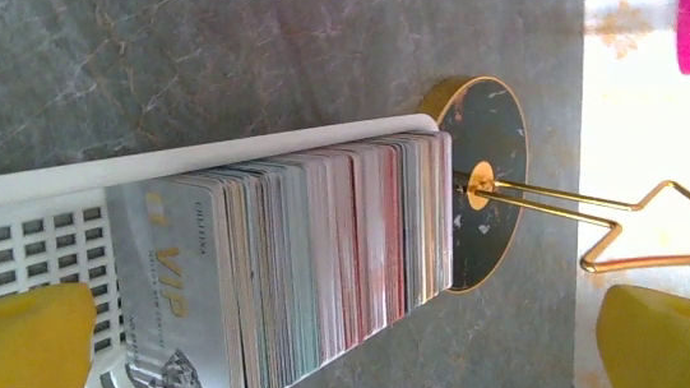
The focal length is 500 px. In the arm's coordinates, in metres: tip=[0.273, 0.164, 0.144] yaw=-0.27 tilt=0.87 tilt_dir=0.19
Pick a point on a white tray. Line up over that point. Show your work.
White tray: pixel (23, 232)
Where the gripper would land: (93, 193)
Error right in the image ≈ -0.023 m
Error up in the image ≈ -0.010 m
Image right, in the arm's axes = (cos(yaw), sin(yaw)) = (cos(-0.27), sin(-0.27)) = (0.964, -0.267)
Image up, in the arm's axes = (-sin(yaw), cos(yaw)) = (0.267, 0.964)
Move = error right * image right + error up * image up = -0.023 * (0.964, -0.267) + (-0.010) * (0.267, 0.964) = (-0.025, -0.003) m
Target = tip + move = (0.273, 0.164) + (-0.025, -0.003) = (0.248, 0.161) m
Length of the move = sqrt((-0.025)^2 + (-0.003)^2) = 0.025 m
Lined up to begin with (within 0.02 m)? 0.025 >= 0.02, so no
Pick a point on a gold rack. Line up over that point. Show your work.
Gold rack: pixel (482, 189)
Where the gripper would land: (93, 193)
Error right in the image ≈ 0.246 m
Error up in the image ≈ -0.040 m
Image right, in the arm's axes = (cos(yaw), sin(yaw)) = (cos(-0.27), sin(-0.27)) = (0.964, -0.267)
Image up, in the arm's axes = (-sin(yaw), cos(yaw)) = (0.267, 0.964)
Move = error right * image right + error up * image up = 0.246 * (0.964, -0.267) + (-0.040) * (0.267, 0.964) = (0.226, -0.104) m
Target = tip + move = (0.273, 0.164) + (0.226, -0.104) = (0.499, 0.060) m
Length of the move = sqrt(0.226^2 + (-0.104)^2) = 0.249 m
Lined up to begin with (within 0.02 m)? 0.249 >= 0.02, so no
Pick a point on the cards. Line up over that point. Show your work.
Cards: pixel (318, 254)
Where the gripper would land: (93, 193)
Error right in the image ≈ 0.061 m
Error up in the image ≈ -0.027 m
Image right, in the arm's axes = (cos(yaw), sin(yaw)) = (cos(-0.27), sin(-0.27)) = (0.964, -0.267)
Image up, in the arm's axes = (-sin(yaw), cos(yaw)) = (0.267, 0.964)
Move = error right * image right + error up * image up = 0.061 * (0.964, -0.267) + (-0.027) * (0.267, 0.964) = (0.052, -0.042) m
Target = tip + move = (0.273, 0.164) + (0.052, -0.042) = (0.325, 0.122) m
Length of the move = sqrt(0.052^2 + (-0.042)^2) = 0.067 m
Lined up to begin with (within 0.02 m)? 0.067 >= 0.02, so no
